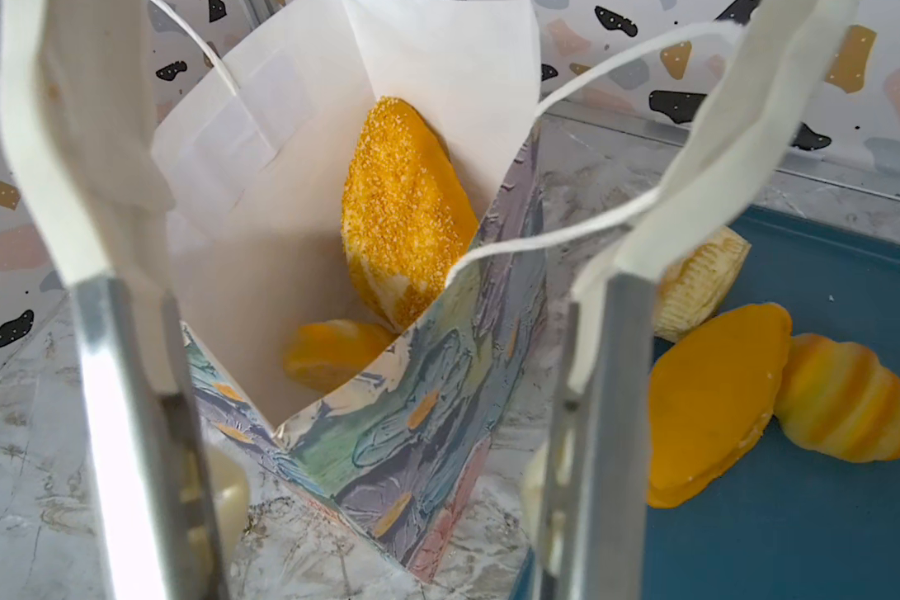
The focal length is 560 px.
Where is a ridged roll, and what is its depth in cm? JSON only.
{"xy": [850, 411], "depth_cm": 32.7}
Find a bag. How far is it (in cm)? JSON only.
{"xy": [400, 442], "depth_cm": 25.0}
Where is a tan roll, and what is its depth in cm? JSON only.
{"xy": [701, 283], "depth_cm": 35.6}
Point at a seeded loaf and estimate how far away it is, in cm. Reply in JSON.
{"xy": [404, 209], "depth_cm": 32.1}
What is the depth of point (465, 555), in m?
0.378
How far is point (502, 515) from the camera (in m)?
0.386
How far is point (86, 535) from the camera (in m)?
0.450
